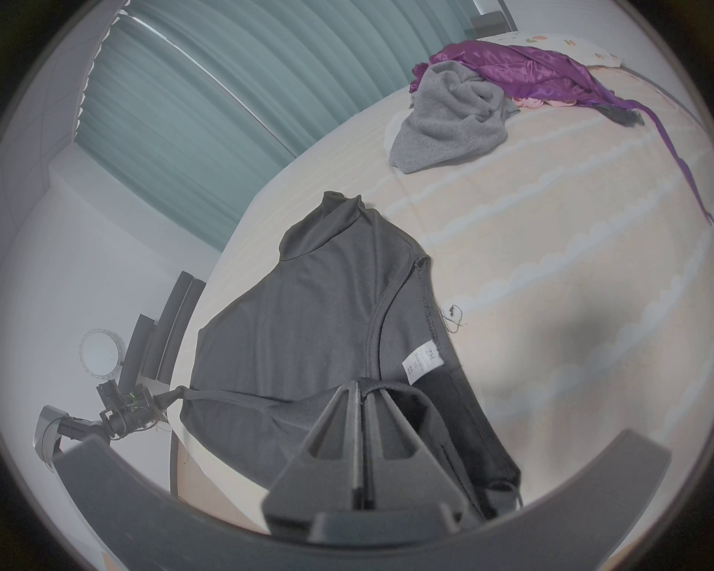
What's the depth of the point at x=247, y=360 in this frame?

24.9 cm

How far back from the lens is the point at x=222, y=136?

111.2 cm

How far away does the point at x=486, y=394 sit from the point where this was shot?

10.0 cm

